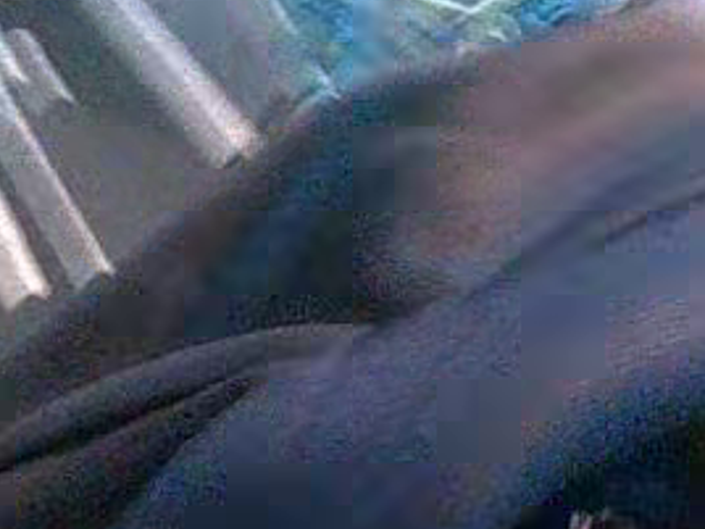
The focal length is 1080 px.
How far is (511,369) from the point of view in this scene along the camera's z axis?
0.108 m

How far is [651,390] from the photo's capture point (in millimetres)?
105

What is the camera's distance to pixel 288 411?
118mm

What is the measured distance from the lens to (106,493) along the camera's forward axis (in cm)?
13.1

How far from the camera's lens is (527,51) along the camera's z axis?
0.165m

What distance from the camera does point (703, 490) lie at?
11.1 centimetres
